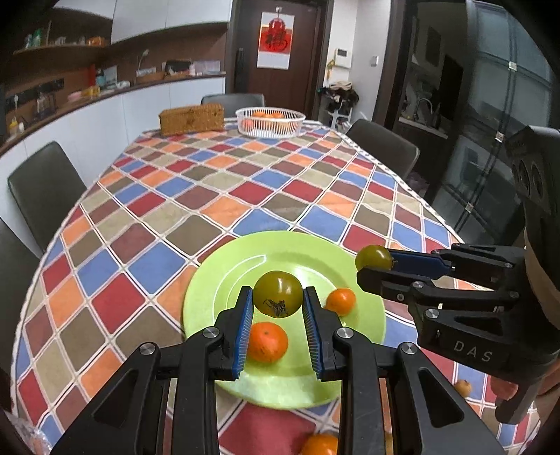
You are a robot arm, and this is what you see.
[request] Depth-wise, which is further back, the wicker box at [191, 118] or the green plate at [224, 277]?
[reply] The wicker box.
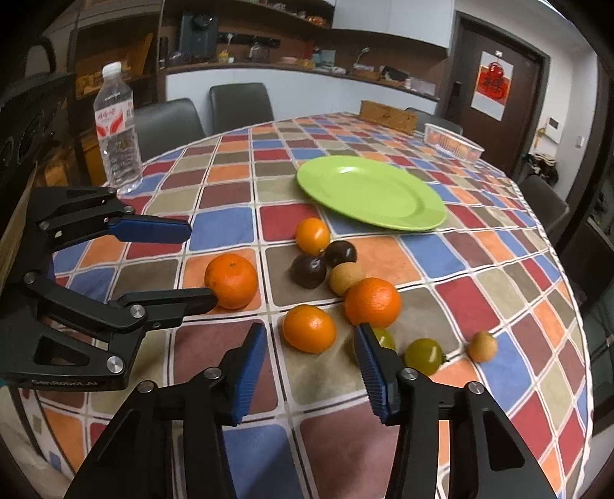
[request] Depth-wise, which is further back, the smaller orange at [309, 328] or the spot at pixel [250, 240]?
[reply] The spot at pixel [250, 240].
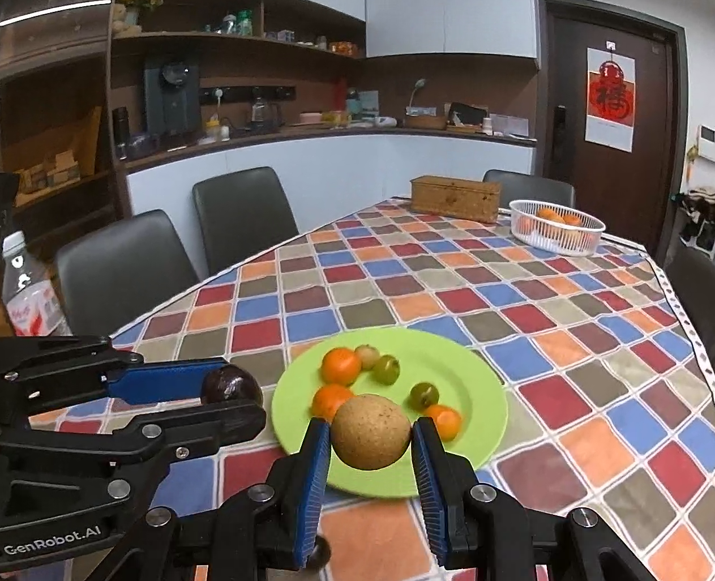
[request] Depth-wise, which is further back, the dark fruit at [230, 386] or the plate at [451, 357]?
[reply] The plate.
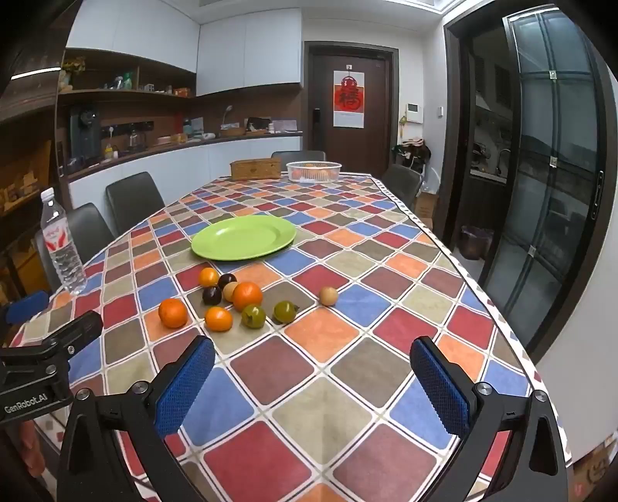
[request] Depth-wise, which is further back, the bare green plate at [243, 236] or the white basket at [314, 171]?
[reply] The white basket.
